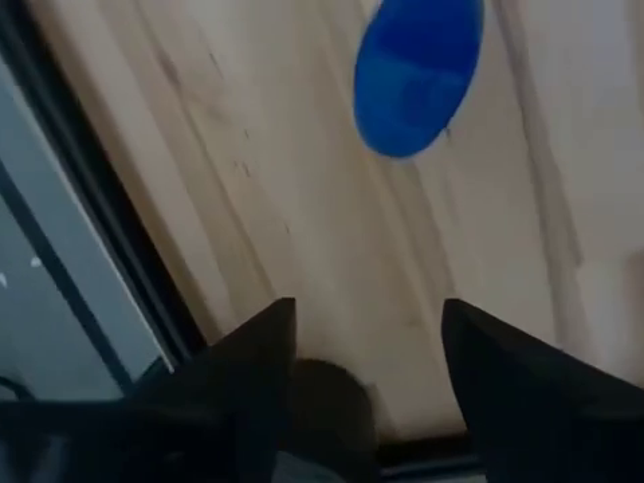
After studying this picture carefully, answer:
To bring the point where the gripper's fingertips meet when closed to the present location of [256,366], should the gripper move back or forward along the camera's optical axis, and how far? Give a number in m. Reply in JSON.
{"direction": "back", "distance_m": 0.040}

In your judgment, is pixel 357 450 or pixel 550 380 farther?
pixel 357 450

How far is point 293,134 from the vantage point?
250 mm

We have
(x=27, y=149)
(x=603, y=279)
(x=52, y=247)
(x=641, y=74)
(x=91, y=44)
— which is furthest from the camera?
(x=52, y=247)

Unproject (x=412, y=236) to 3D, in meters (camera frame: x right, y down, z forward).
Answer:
(0.054, -0.003, 0.255)

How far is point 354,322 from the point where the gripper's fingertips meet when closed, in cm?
17.7

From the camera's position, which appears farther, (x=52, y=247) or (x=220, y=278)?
(x=52, y=247)

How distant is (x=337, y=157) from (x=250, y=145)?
53mm

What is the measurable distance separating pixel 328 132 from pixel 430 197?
2.70 inches

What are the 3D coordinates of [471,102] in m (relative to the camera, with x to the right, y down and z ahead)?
(0.078, -0.072, 0.223)

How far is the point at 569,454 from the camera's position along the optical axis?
5.9 cm

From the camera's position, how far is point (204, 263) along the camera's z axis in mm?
293

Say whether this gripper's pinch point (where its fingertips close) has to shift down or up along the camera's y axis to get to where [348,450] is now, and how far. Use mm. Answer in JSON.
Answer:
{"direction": "down", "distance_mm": 91}

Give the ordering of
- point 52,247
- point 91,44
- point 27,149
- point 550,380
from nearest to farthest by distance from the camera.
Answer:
point 550,380 → point 91,44 → point 27,149 → point 52,247

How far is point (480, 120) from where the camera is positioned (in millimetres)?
225

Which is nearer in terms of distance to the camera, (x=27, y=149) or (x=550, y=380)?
(x=550, y=380)

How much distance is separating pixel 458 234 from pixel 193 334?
19.2 centimetres

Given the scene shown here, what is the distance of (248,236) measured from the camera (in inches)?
10.97

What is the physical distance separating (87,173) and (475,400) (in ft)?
0.87

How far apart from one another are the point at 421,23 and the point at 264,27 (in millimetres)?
124

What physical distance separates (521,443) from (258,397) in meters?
0.04

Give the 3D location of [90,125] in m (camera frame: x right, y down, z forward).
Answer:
(-0.144, -0.073, 0.276)

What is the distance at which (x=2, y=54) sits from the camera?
258 millimetres

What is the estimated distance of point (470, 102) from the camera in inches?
8.80

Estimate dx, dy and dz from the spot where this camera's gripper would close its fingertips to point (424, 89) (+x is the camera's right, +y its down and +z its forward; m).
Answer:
(0.020, -0.070, 0.034)

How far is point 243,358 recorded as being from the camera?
0.07 metres

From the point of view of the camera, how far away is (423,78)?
0.14 m
